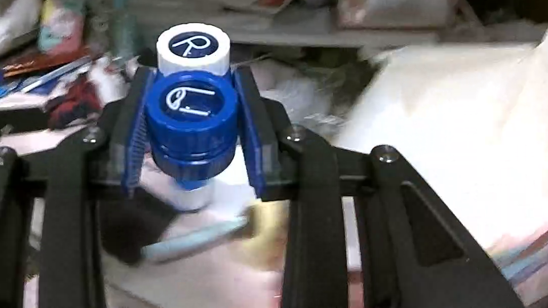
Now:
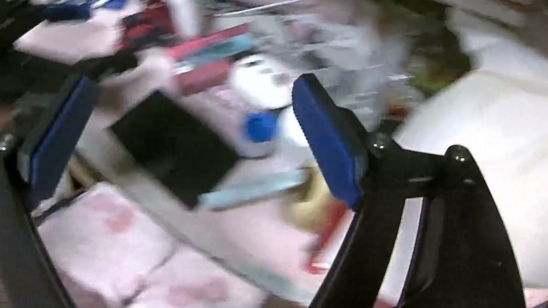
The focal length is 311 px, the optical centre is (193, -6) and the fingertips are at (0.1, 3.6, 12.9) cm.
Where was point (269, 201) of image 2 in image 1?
[216, 247]
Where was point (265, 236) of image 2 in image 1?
[219, 282]
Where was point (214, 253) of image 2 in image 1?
[167, 304]
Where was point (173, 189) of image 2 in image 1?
[112, 249]
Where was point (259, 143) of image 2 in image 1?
[195, 191]
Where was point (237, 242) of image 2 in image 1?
[190, 290]
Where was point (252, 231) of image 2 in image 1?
[204, 278]
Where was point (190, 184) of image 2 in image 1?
[129, 243]
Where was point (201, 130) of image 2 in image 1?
[134, 191]
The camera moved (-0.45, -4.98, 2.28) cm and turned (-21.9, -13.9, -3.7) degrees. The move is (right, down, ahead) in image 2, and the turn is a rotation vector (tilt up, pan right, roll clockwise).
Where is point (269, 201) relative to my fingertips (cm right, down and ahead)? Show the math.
Same point in image 1: (216, 247)
Lens distortion: too large to triangulate
Depth ≈ 20.2 cm
Right of the camera ≈ 6.1 cm
Down from the camera ≈ 16.5 cm
Offset = (right, down, depth) − fingertips = (6.1, 16.5, 20.2) − (0.1, 3.6, 12.9) = (6.0, 12.9, 7.3) cm
Would closing now pinch that exact spot? no
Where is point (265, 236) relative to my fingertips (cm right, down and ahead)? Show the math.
Same point in image 1: (219, 282)
Lens distortion: too large to triangulate
Depth ≈ 17.8 cm
Right of the camera ≈ 5.5 cm
Down from the camera ≈ 18.5 cm
Offset = (right, down, depth) − fingertips = (5.5, 18.5, 17.8) − (0.1, 3.6, 12.9) = (5.4, 14.9, 4.9) cm
Would closing now pinch that exact spot? no
